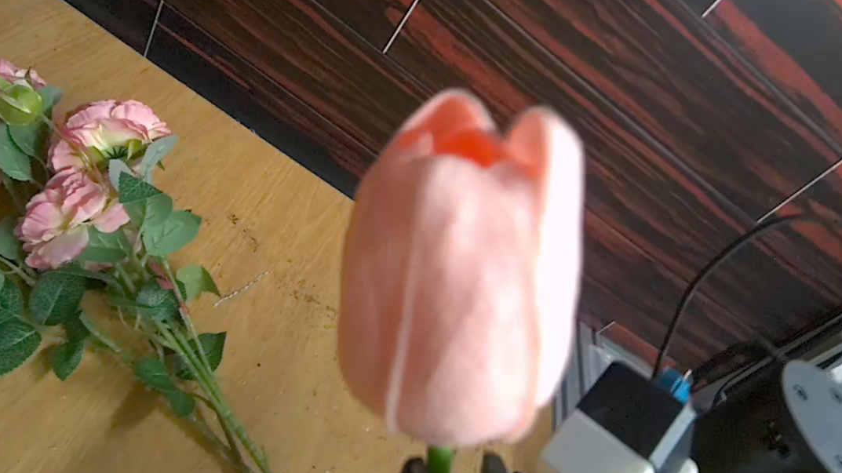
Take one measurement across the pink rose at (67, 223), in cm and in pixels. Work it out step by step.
Actual span ≈ 4.5 cm
Edge pixels: (43, 188), (84, 249)
Apparent span = √((84 − 43)² + (249 − 188)²) = 73 px
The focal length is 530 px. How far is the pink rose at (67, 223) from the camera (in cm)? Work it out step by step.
Distance from the camera = focal length × actual span / apparent span = 530 × 4.5 / 73 = 32.7 cm
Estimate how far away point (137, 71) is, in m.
0.541
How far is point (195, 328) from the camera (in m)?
0.417
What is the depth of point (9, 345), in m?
0.331
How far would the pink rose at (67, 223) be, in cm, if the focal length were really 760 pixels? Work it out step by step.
Distance from the camera = focal length × actual span / apparent span = 760 × 4.5 / 73 = 46.8 cm
